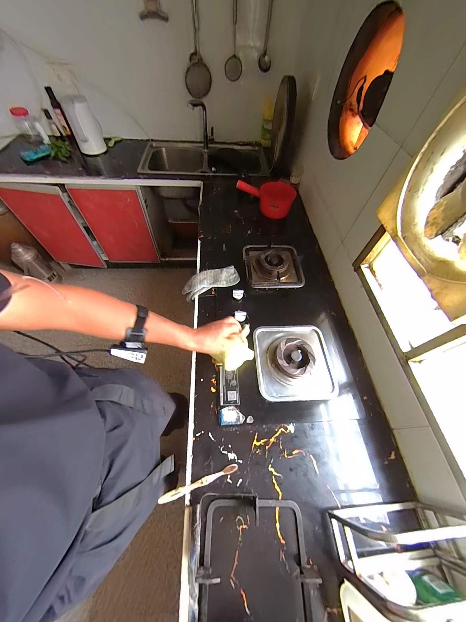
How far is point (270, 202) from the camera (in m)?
0.974
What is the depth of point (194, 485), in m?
0.478
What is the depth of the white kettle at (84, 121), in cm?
121.9
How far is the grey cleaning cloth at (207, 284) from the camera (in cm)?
78.9
